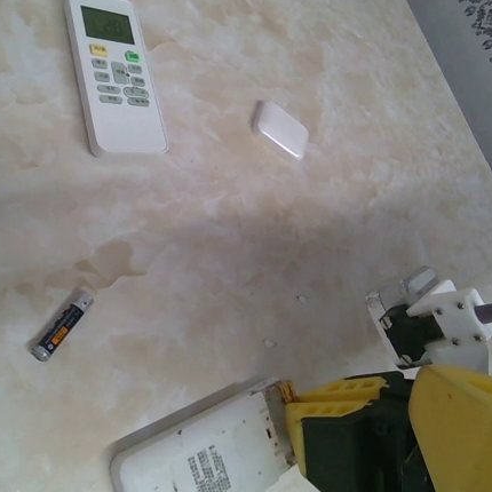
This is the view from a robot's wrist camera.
Quick one: is the loose battery seen at 62,326 leftward of the tool tip?
1. Yes
2. No
1.
How far forward along the tool axis does the loose battery seen at 62,326 sit relative to the gripper's fingertips?
1. 2.7 cm
2. 12.3 cm
3. 5.7 cm
2.
